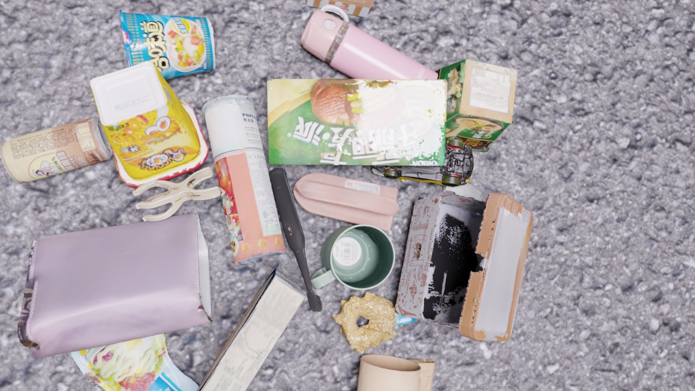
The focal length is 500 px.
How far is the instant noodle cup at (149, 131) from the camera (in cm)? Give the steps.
Opposite edges: (130, 66), (170, 178)
Physical span across the view ≈ 14.7 cm
Span in the image = √((170 − 130)² + (178 − 66)²) = 119 px
Depth = focal length × physical span ÷ span in the image = 500 × 14.7 ÷ 119 = 61.8 cm
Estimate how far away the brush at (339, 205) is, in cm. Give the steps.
Opposite edges: (293, 186), (397, 211)
Physical span across the view ≈ 14.9 cm
Span in the image = √((397 − 293)² + (211 − 186)²) = 107 px
Depth = focal length × physical span ÷ span in the image = 500 × 14.9 ÷ 107 = 69.6 cm
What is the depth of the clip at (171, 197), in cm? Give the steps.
Opposite edges: (142, 217), (221, 191)
Physical span across the view ≈ 10.4 cm
Span in the image = √((221 − 142)² + (217 − 191)²) = 83 px
Depth = focal length × physical span ÷ span in the image = 500 × 10.4 ÷ 83 = 62.7 cm
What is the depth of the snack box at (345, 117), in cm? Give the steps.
Opposite edges: (267, 121), (445, 123)
Physical span across the view ≈ 24.2 cm
Span in the image = √((445 − 267)² + (123 − 121)²) = 178 px
Depth = focal length × physical span ÷ span in the image = 500 × 24.2 ÷ 178 = 68.0 cm
